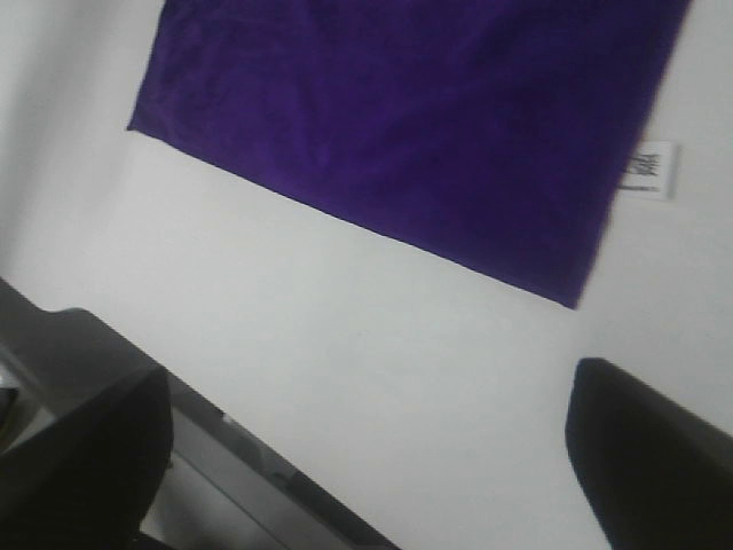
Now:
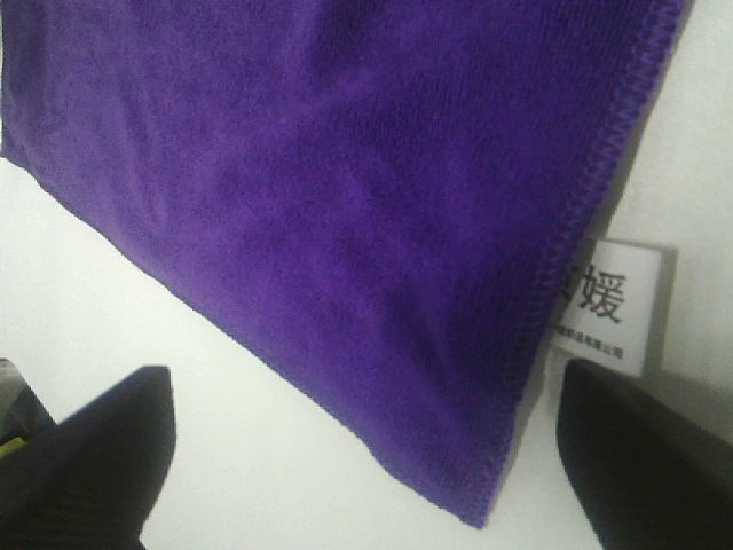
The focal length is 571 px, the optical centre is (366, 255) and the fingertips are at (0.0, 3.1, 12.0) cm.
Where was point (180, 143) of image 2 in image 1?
[350, 110]
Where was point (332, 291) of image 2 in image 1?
[474, 190]
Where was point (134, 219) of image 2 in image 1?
[294, 163]
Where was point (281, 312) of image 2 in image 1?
[428, 209]
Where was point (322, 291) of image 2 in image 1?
[465, 191]
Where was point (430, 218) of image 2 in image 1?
[549, 141]
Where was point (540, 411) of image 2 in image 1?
[612, 232]
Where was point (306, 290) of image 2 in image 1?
[451, 192]
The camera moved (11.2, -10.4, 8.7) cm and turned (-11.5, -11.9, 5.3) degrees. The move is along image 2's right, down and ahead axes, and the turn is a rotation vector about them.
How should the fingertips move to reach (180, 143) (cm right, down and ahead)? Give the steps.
Match in image 1: (350, 110)
Lens distortion: small
Without the rotation = (350, 110) rotated by (11.5, 11.9, -5.3) degrees = (453, -27)
Parallax in x = 453 − 180 = 273 px
Pixels from centre = 453 − 366 = 87 px
Depth = (focal length × move right − pixels from centre × move ahead) ÷ parallax = (571 × 11.2 − 87 × 8.7) ÷ 273 = (6395.2 − 756.9) ÷ 273 = 5638.3 ÷ 273 = 20.7 cm
Right of the camera = (x − centre x) × depth ÷ focal length = (180 − 366) × 20.7 ÷ 571 = -6.7 cm
Down from the camera = (y − centre y) × depth ÷ focal length = (143 − 255) × 20.7 ÷ 571 = -4.1 cm
Offset = (right, down, depth) − fingertips = (-6.7, -4.1, 20.7) − (0.0, 3.1, 12.0) = (-6.7, -7.2, 8.7) cm
Is that point where the fingertips would close? no
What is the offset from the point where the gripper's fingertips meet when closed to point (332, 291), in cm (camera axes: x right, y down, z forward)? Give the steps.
Match in image 1: (474, 190)
Lens distortion: small
Without the rotation = (474, 190) rotated by (11.5, 11.9, -5.3) degrees = (600, 44)
Parallax in x = 600 − 332 = 268 px
Pixels from centre = 600 − 366 = 234 px
Depth = (focal length × move right − pixels from centre × move ahead) ÷ parallax = (571 × 11.2 − 234 × 8.7) ÷ 268 = (6395.2 − 2035.8) ÷ 268 = 4359.4 ÷ 268 = 16.3 cm
Right of the camera = (x − centre x) × depth ÷ focal length = (332 − 366) × 16.3 ÷ 571 = -1.0 cm
Down from the camera = (y − centre y) × depth ÷ focal length = (291 − 255) × 16.3 ÷ 571 = 1.0 cm
Offset = (right, down, depth) − fingertips = (-1.0, 1.0, 16.3) − (0.0, 3.1, 12.0) = (-1.0, -2.1, 4.3) cm
Is that point where the fingertips would close? no
